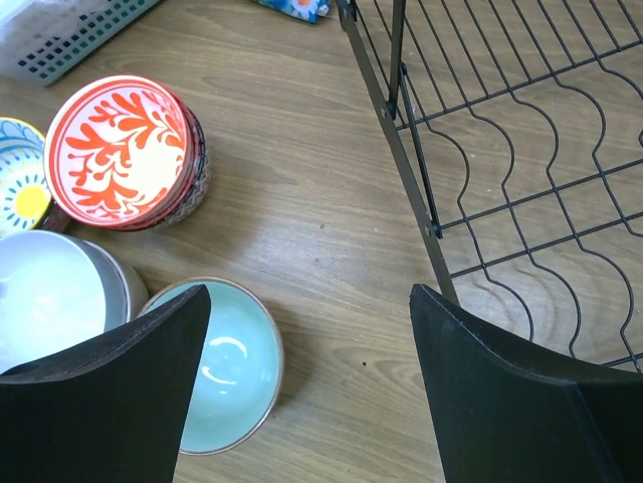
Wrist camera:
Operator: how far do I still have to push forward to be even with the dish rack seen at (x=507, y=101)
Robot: 229 millimeters.
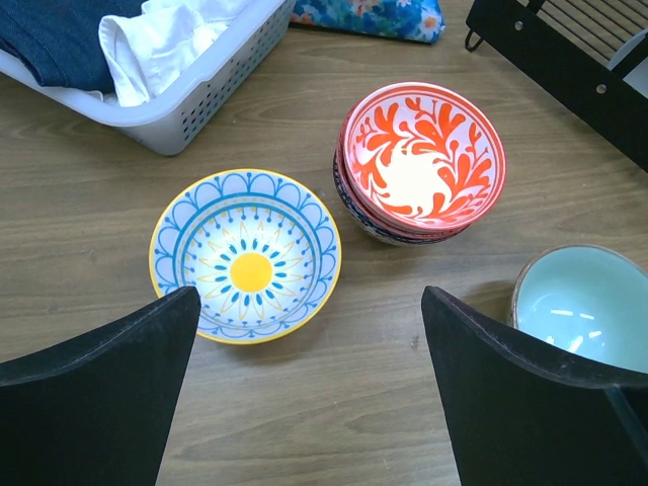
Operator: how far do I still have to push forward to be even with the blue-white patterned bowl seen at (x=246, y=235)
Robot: 122 millimeters.
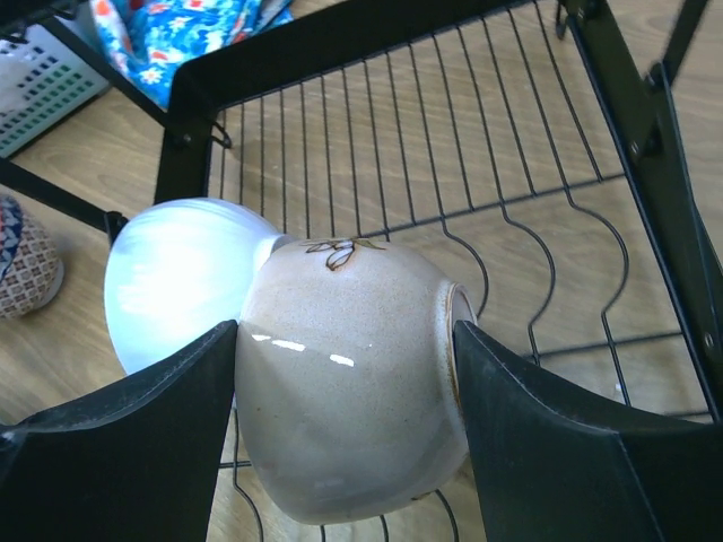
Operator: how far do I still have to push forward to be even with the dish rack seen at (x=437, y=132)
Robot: 199 millimeters.
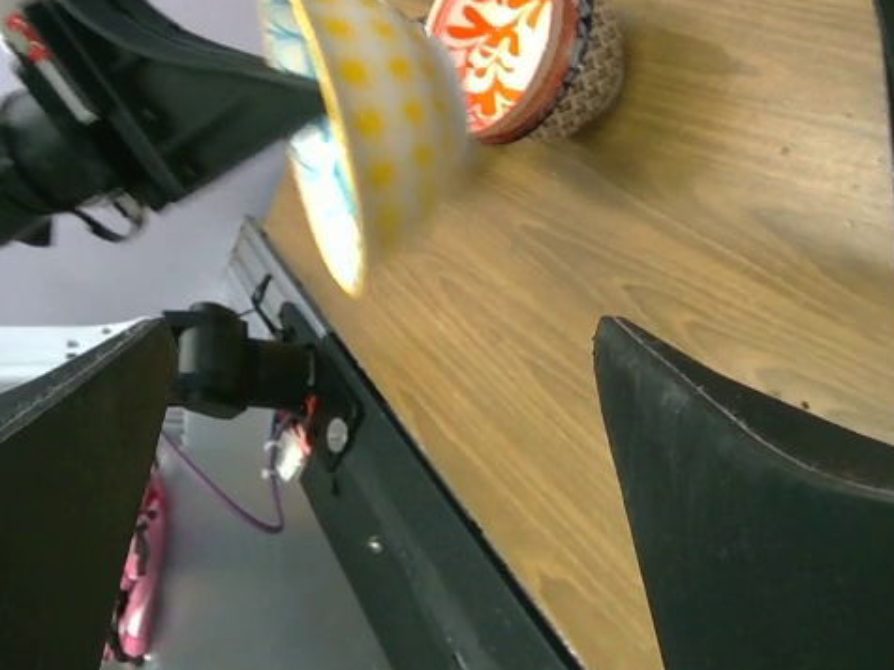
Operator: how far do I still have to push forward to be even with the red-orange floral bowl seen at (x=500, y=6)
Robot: 321 millimeters.
